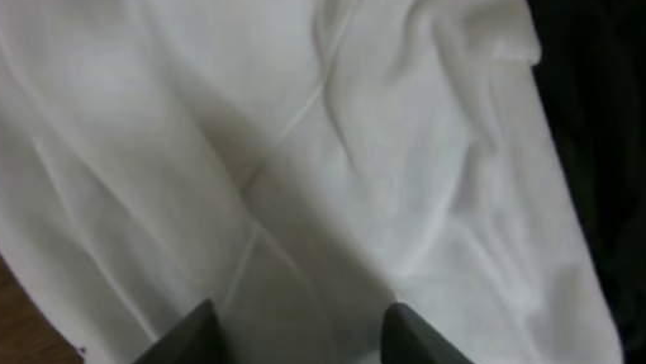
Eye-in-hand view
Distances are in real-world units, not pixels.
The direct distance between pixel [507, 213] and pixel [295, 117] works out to 5.8 cm.
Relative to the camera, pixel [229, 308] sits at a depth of 9.5 cm.
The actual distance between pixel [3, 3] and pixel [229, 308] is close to 8.9 cm.
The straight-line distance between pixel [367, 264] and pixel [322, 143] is 3.1 cm.
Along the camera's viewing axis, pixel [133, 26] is 9.5 cm out.
